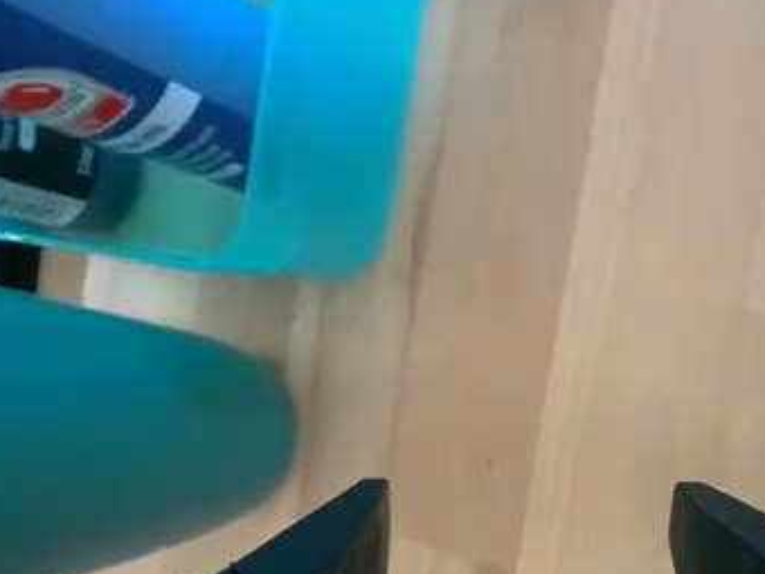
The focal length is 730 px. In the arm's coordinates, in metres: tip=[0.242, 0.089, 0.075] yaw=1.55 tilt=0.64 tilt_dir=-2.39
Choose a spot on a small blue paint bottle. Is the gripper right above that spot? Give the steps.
Small blue paint bottle: pixel (118, 55)
Where the gripper would land: (660, 486)
Gap right in the image ~ -0.089 m
Gap up in the image ~ 0.092 m
Image right, in the arm's axes = (cos(yaw), sin(yaw)) = (cos(1.55), sin(1.55)) = (0.021, 1.000)
Image up, in the arm's axes = (-sin(yaw), cos(yaw)) = (-1.000, 0.021)
Move = gap right * image right + gap up * image up = -0.089 * (0.021, 1.000) + 0.092 * (-1.000, 0.021) = (-0.094, -0.087) m
Goal = tip + move = (0.242, 0.089) + (-0.094, -0.087) = (0.148, 0.002) m
Distance to move = sqrt((-0.094)**2 + (-0.087)**2) = 0.128 m
Lined up (within 0.02 m)? 0.128 >= 0.02, so no
